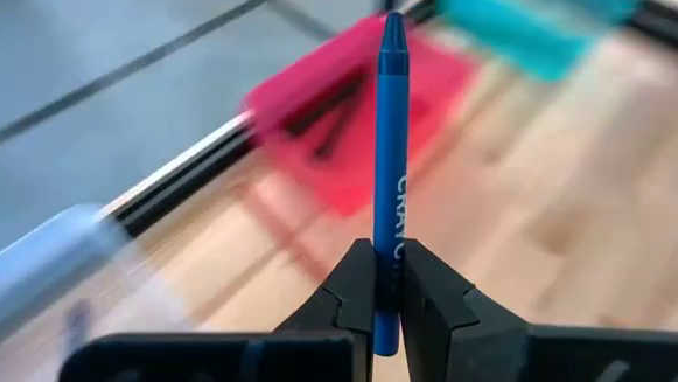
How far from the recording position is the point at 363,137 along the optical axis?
377mm

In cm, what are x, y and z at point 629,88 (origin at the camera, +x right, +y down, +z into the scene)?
(34.2, -12.1, 42.7)

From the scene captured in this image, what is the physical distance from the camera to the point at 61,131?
147.4cm

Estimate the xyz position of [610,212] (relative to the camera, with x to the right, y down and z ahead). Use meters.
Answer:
(0.252, 0.019, 0.337)

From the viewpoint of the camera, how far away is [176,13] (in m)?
1.902

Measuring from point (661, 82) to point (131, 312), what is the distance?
0.601 m

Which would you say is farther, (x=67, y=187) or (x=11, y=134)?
(x=11, y=134)

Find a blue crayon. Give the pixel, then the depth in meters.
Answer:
(389, 155), 0.089 meters

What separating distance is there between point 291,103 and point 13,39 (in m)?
2.074

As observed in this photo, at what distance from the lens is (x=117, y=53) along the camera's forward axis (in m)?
1.727

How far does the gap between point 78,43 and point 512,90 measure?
1.993 meters

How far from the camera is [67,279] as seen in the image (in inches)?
11.44

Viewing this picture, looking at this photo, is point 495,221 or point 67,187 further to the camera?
point 67,187

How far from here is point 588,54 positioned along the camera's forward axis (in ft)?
1.502

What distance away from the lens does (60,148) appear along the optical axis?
4.686ft

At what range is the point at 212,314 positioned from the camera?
0.284 m

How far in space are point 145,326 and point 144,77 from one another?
5.401 feet

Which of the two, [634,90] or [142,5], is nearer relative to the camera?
[634,90]
